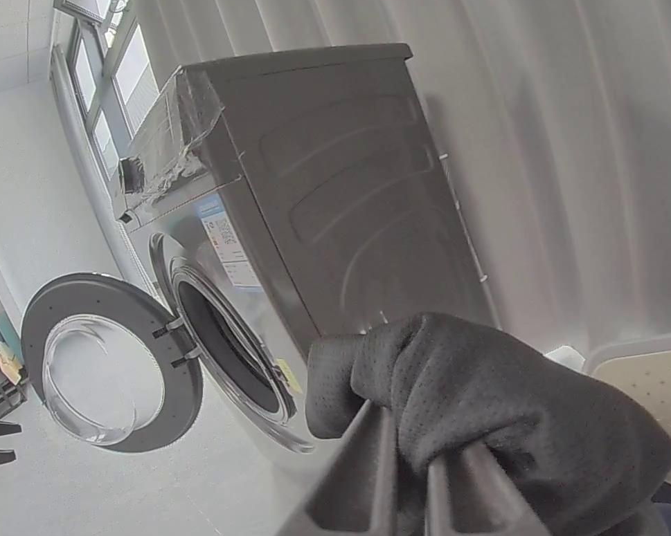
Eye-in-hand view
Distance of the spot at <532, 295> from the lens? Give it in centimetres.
79.9 centimetres

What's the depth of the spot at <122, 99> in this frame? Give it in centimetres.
264.1 centimetres

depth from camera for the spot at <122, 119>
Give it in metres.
2.719 metres

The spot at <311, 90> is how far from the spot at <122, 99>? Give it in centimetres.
308.6 centimetres

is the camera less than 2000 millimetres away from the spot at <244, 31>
yes

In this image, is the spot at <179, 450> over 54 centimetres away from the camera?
yes

